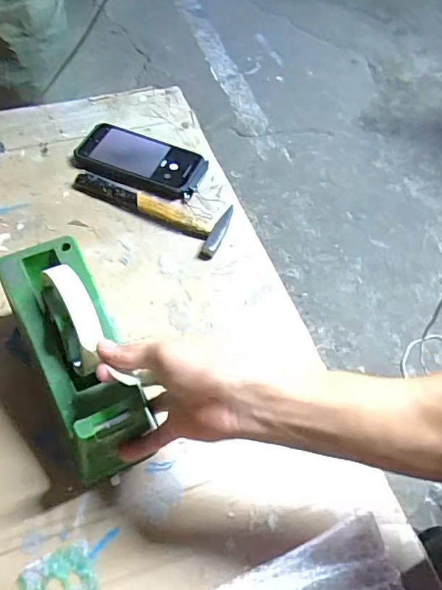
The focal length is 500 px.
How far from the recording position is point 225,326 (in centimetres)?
53.9

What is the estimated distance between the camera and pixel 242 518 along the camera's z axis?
17.23 inches

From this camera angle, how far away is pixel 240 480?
45.4 centimetres

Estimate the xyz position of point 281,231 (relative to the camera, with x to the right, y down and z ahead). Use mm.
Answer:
(203, -212, 1674)

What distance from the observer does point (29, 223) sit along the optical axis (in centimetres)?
61.0

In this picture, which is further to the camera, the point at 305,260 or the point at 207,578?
the point at 305,260

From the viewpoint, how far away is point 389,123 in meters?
2.051

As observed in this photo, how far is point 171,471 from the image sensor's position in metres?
0.453

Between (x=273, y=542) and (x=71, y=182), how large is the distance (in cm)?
47.9

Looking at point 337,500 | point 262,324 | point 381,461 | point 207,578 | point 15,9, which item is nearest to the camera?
point 381,461

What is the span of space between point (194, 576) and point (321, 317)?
114.4 cm

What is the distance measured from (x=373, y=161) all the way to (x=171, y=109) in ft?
4.478

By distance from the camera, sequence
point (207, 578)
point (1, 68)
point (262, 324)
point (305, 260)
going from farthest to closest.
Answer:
point (305, 260) > point (1, 68) > point (262, 324) > point (207, 578)

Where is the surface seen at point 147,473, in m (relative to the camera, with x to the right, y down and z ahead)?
(-0.066, 0.159, 0.450)

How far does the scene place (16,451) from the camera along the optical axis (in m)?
0.447

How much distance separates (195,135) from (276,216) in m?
1.035

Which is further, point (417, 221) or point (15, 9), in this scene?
point (417, 221)

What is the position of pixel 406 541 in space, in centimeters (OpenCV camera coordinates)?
(15.9, 21.1, 43.7)

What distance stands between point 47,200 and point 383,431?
0.490 metres

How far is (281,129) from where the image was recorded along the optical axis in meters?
2.008

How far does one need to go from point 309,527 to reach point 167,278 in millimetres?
294

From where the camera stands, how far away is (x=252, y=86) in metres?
2.113

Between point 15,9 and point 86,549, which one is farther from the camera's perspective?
point 15,9
